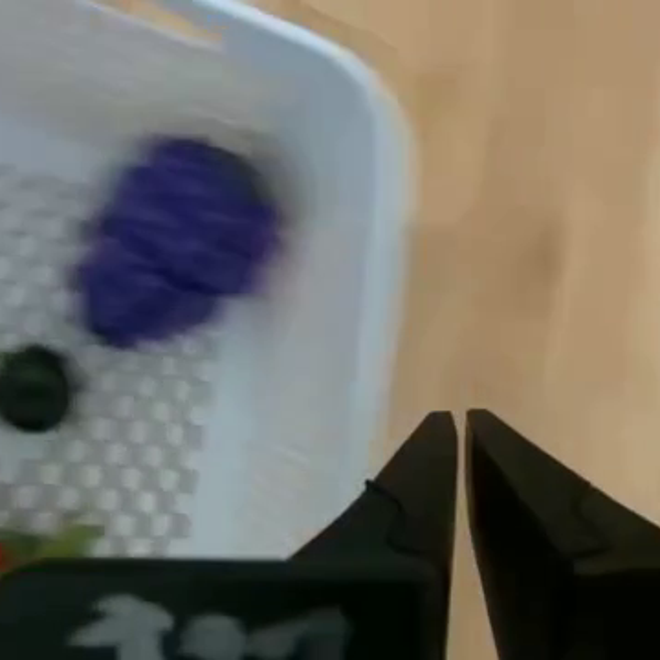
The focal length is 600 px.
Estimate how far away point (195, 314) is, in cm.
15.9
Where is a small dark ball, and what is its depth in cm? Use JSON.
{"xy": [28, 389], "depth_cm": 16.8}
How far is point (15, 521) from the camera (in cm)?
16.8
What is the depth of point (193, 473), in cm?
18.9
